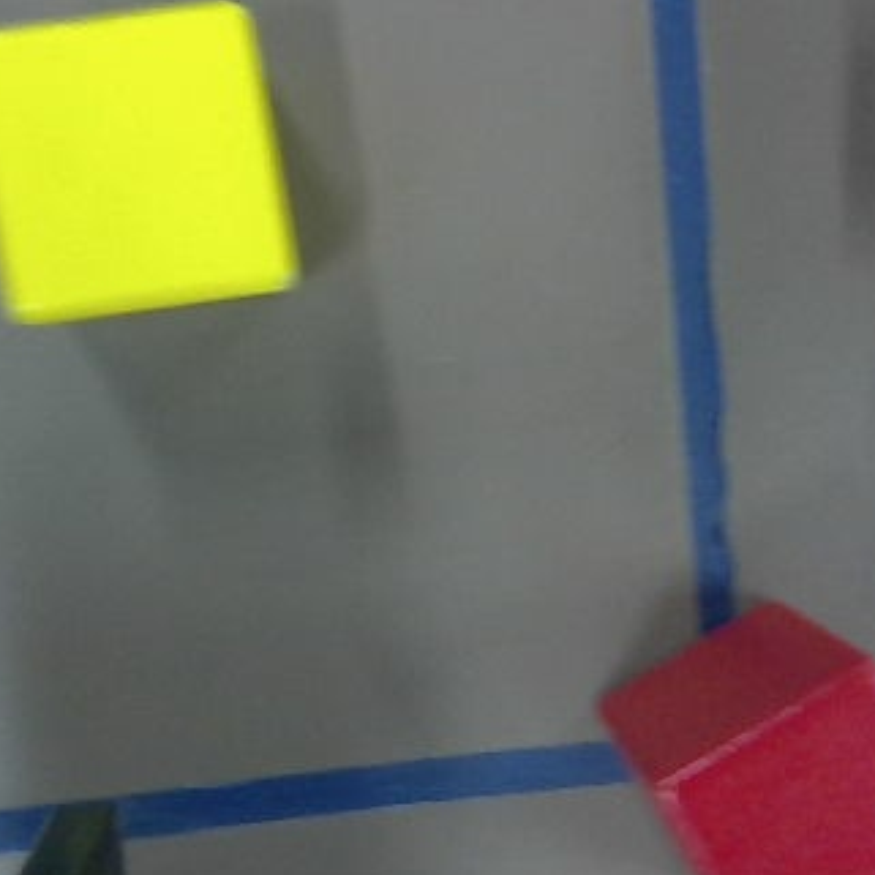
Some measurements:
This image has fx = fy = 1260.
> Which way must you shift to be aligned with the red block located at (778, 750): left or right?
right
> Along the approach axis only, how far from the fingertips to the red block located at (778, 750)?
7.0 centimeters
